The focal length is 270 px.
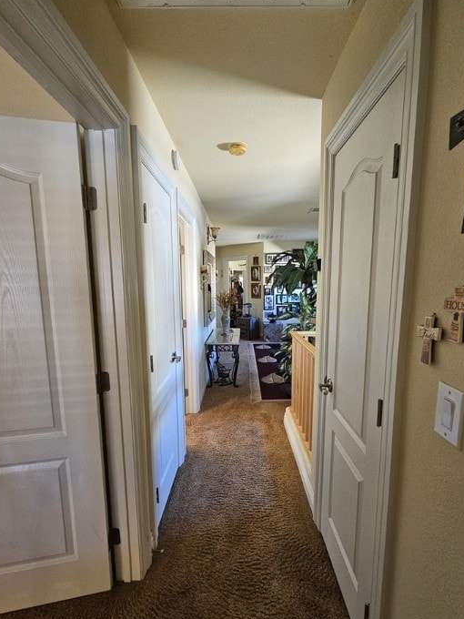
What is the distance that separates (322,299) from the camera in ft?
4.99

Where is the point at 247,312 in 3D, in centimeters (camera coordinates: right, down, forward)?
(46, 12, 763)

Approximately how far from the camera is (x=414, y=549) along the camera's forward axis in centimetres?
71

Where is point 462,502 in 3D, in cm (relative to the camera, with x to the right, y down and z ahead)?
(50, 42, 56)

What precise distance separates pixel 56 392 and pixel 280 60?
1.77 meters

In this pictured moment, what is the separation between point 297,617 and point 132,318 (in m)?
1.49

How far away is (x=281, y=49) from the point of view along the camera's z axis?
1.26m

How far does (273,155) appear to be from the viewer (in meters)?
2.31

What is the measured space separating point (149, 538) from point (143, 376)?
0.85m

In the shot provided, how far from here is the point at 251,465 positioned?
2130 millimetres

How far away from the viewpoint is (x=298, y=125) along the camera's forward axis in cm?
187

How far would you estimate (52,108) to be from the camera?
1112 mm

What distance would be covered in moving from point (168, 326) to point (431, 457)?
1550 millimetres

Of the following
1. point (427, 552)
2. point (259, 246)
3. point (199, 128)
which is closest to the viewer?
point (427, 552)

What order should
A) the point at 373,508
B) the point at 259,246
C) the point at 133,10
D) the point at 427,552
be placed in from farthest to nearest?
the point at 259,246 → the point at 133,10 → the point at 373,508 → the point at 427,552

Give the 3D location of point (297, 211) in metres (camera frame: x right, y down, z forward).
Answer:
(1.01, -1.48, 4.25)

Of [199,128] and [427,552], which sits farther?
[199,128]

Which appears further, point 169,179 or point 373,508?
point 169,179

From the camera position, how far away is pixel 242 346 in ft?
21.3

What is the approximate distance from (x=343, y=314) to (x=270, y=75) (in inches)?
48.3

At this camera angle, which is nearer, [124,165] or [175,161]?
[124,165]

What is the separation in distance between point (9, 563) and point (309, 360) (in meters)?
1.95

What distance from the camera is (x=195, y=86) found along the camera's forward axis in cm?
149
